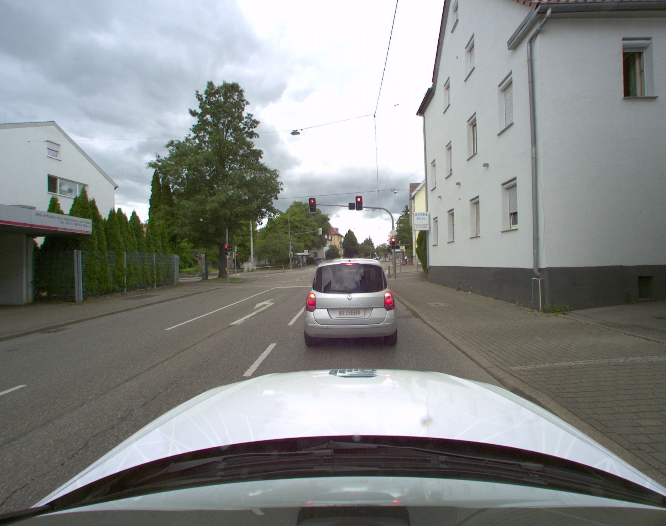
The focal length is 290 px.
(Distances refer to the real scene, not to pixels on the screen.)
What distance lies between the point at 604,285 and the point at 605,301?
39 cm

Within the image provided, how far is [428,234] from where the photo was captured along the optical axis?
53.0 feet

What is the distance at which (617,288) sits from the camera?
660 centimetres

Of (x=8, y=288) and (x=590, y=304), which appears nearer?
(x=590, y=304)

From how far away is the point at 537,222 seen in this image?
684 centimetres

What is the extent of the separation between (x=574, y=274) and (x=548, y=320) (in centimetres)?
172

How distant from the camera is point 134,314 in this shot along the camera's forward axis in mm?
10222

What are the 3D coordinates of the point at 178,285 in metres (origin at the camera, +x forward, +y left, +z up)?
(22.15, 11.26, -1.60)

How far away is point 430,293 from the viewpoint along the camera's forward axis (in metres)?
11.3

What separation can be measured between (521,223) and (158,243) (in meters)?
18.9

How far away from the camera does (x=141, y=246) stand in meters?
16.6

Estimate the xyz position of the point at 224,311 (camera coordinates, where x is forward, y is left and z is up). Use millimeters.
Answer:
(9658, 3465, -1539)

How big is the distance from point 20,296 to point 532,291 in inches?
730

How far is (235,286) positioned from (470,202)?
1600 cm

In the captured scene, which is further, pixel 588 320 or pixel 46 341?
pixel 46 341

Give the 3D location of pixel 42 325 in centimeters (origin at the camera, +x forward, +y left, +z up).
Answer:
(837, 782, -167)

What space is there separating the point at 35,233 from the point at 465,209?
55.9 ft

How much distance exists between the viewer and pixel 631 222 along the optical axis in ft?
21.7

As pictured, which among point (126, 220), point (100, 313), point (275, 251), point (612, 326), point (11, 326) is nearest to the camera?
point (612, 326)

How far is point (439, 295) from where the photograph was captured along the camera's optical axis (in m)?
10.6

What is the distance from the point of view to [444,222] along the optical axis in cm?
1355

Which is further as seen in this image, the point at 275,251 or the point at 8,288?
the point at 275,251

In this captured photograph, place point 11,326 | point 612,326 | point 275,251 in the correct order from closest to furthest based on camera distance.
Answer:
point 612,326
point 11,326
point 275,251
